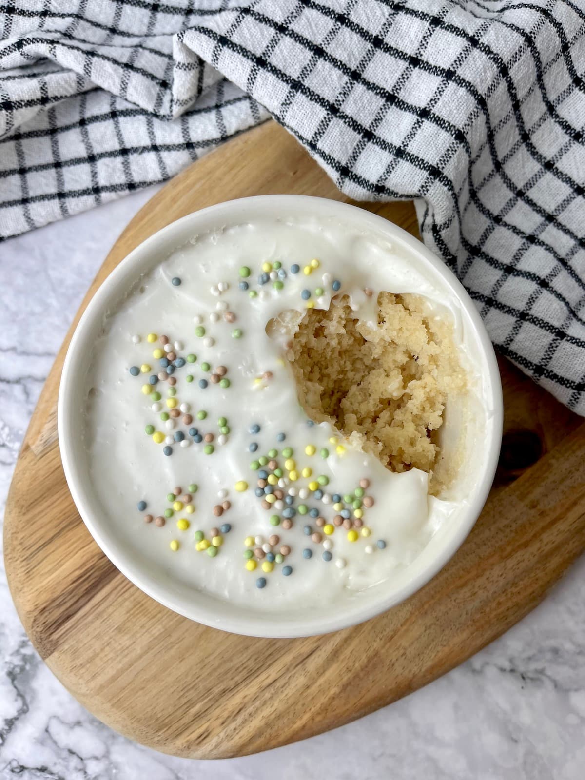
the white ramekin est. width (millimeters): 99
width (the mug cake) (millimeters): 99
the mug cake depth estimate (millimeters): 236
